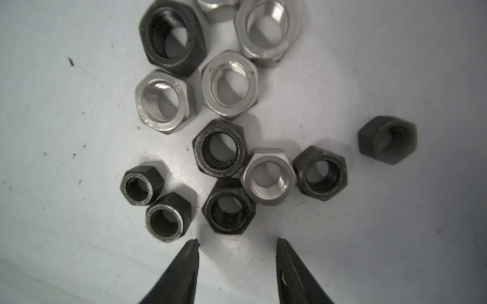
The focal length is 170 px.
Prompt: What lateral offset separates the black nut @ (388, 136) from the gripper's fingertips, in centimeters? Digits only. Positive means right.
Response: 6.6

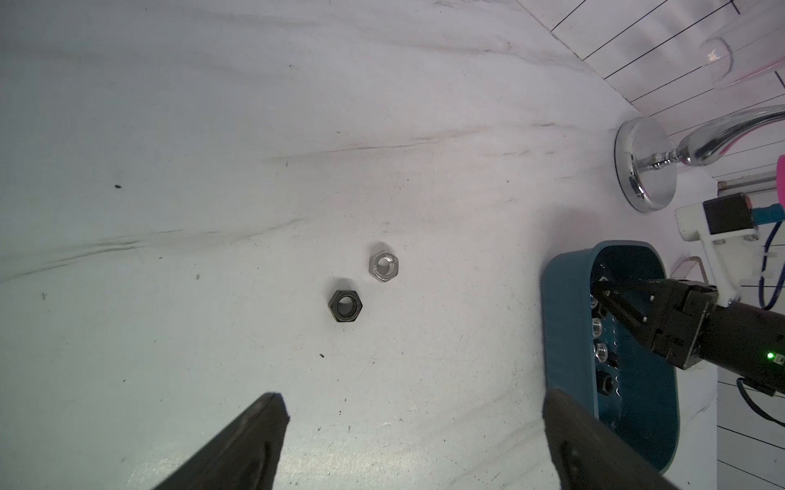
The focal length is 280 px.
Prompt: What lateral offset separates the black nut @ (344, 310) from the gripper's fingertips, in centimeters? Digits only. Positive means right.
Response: -4.8

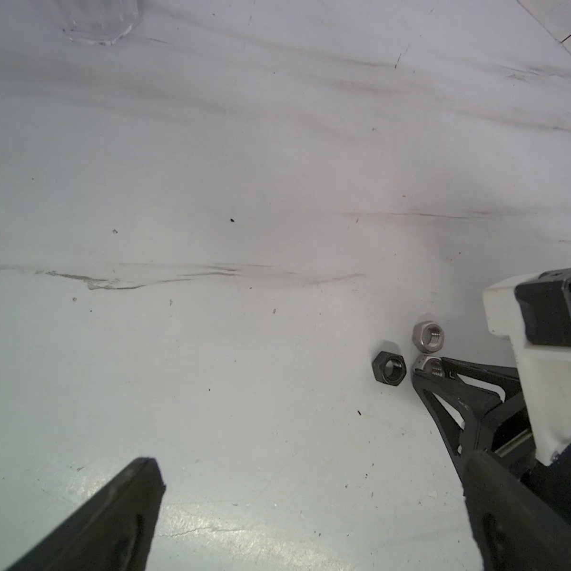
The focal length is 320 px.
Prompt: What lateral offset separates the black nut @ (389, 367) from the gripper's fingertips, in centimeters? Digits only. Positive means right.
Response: 7.5

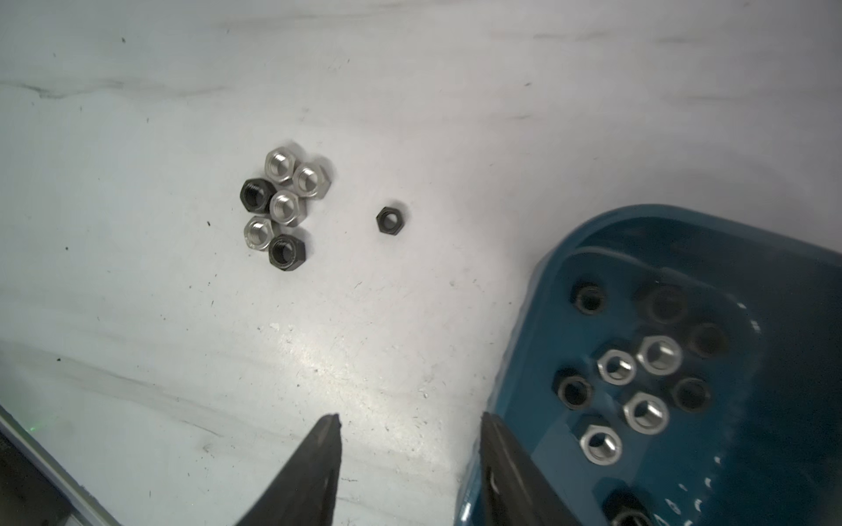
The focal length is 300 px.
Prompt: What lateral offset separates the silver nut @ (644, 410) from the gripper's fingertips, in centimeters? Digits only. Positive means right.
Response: 14.7

